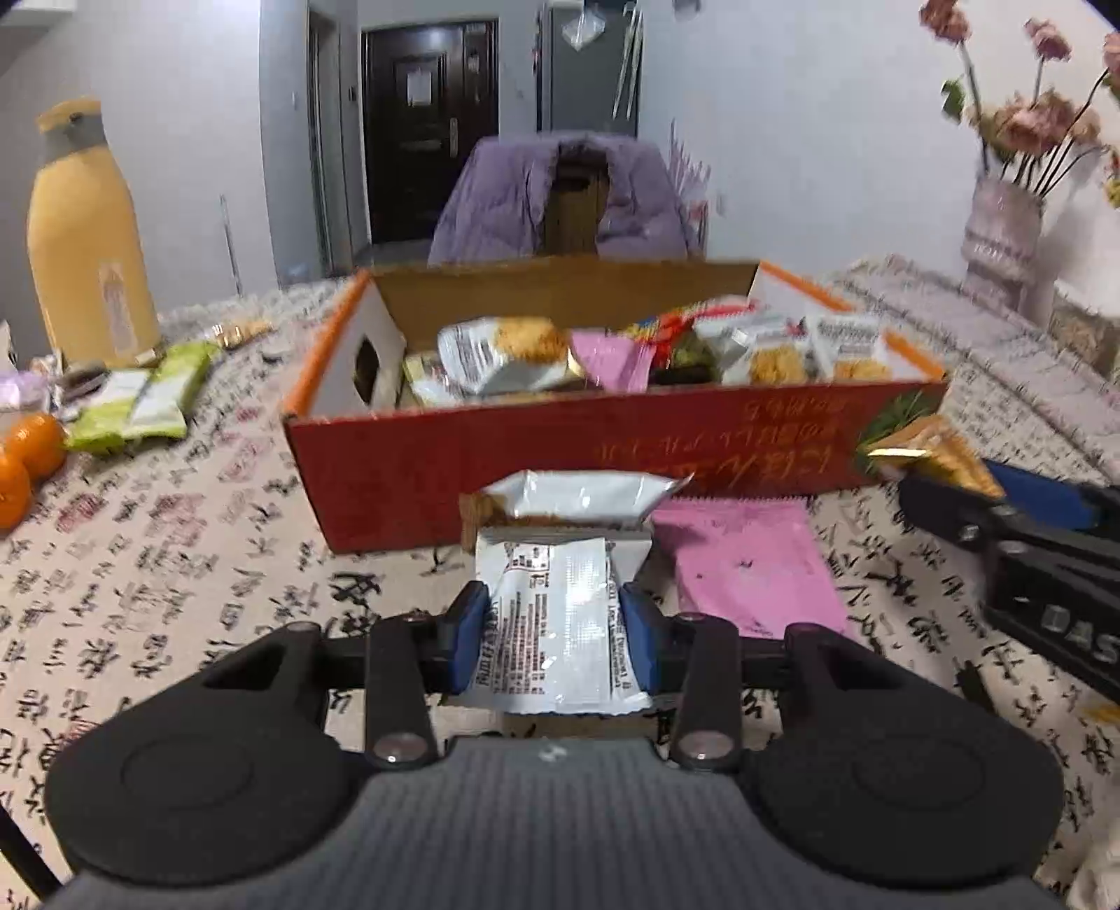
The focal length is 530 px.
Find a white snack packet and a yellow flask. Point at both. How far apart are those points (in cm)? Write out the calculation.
White snack packet: pixel (488, 355), depth ~ 25.4 cm
Yellow flask: pixel (122, 323), depth ~ 38.7 cm
Gap in the image plane ~ 42.3 cm
Depth gap = 38.7 - 25.4 = 13.3 cm
Straight-line distance = sqrt(gap in the image plane**2 + depth gap**2) = sqrt(42.3**2 + 13.3**2) = 44.3 cm
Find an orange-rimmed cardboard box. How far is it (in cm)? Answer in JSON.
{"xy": [386, 472], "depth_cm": 19.4}
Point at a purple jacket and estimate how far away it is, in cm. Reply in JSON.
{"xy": [491, 216], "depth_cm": 106.4}
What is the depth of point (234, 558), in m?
0.21
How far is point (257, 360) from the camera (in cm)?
40.0
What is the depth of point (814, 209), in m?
1.18
